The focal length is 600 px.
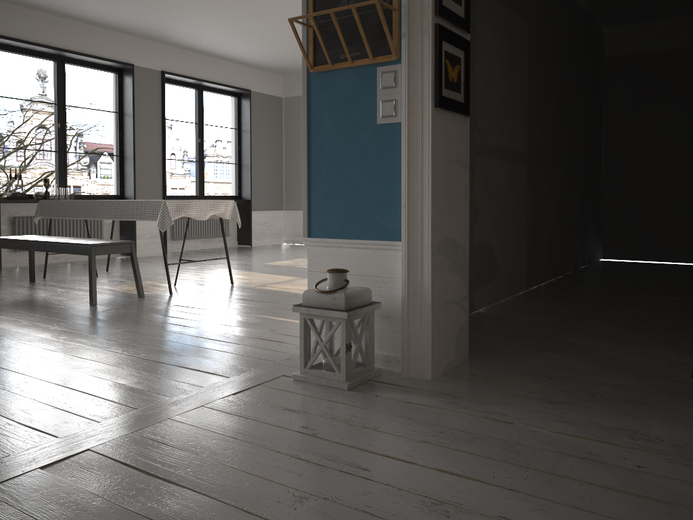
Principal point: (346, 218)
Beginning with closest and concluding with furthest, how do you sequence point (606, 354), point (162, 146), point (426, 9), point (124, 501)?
point (124, 501) < point (426, 9) < point (606, 354) < point (162, 146)

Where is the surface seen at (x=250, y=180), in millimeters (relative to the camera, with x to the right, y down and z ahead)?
(-1606, -647, 10040)

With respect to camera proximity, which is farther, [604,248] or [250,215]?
[250,215]

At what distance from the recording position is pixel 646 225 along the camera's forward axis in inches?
297

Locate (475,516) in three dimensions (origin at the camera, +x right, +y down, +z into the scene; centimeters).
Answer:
(32, 73, 148)

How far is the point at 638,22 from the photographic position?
7517mm

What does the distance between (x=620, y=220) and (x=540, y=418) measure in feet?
20.7

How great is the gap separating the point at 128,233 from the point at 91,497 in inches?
278

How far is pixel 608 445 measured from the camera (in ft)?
6.24

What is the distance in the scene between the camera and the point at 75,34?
7.43 m

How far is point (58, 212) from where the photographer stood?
226 inches

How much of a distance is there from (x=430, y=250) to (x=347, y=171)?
0.57 meters

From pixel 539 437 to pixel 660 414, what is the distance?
0.55 meters

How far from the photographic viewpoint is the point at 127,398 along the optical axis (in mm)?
2361

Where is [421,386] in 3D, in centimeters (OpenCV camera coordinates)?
(31, 70, 250)

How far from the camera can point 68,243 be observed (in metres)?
4.66

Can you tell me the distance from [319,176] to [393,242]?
1.73 feet

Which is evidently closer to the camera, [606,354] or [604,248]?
[606,354]

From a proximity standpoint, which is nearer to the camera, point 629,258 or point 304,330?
point 304,330

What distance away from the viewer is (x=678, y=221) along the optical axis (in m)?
7.35

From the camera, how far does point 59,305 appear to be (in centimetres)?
449

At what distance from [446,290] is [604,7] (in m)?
5.65

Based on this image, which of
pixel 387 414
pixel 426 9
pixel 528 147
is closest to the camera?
pixel 387 414
